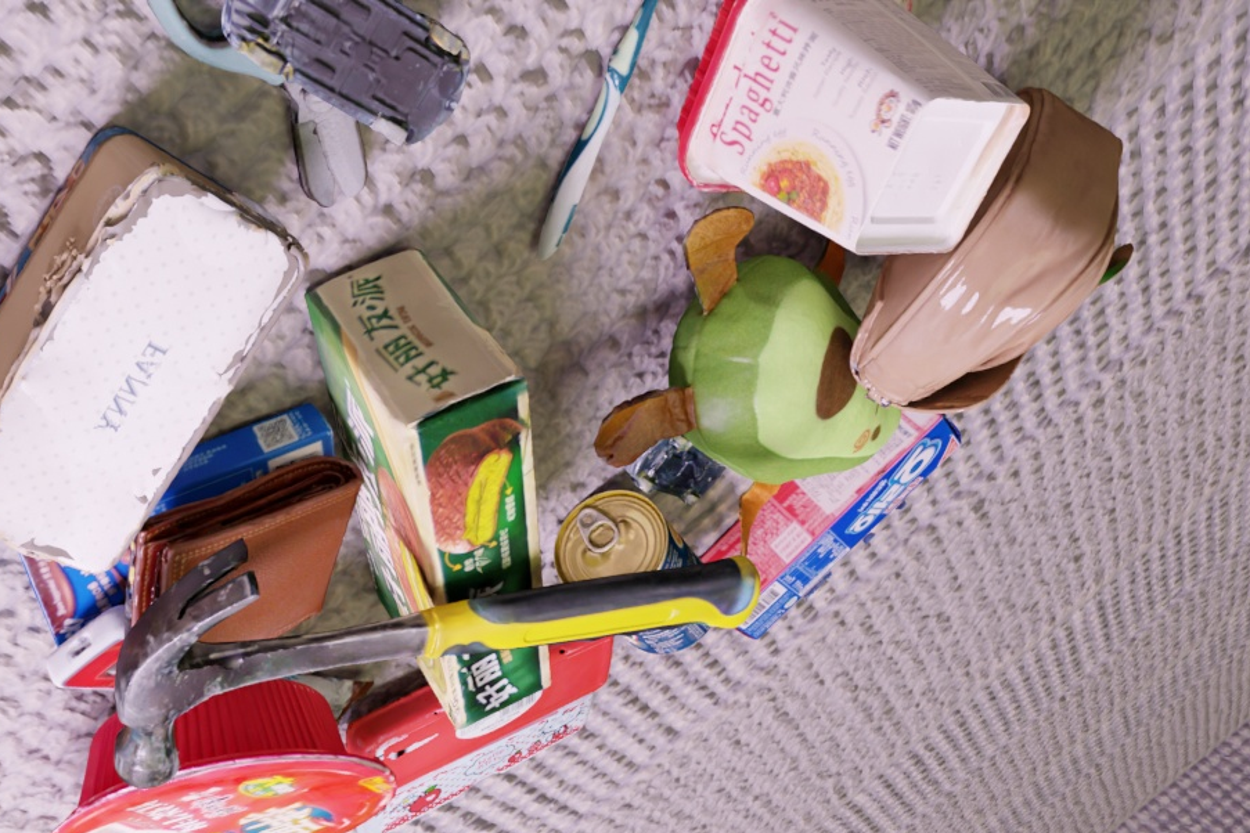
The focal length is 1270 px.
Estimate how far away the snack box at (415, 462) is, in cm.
64.6
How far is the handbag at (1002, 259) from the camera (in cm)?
69.7
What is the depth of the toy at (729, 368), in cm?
73.6
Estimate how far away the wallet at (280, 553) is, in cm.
61.2
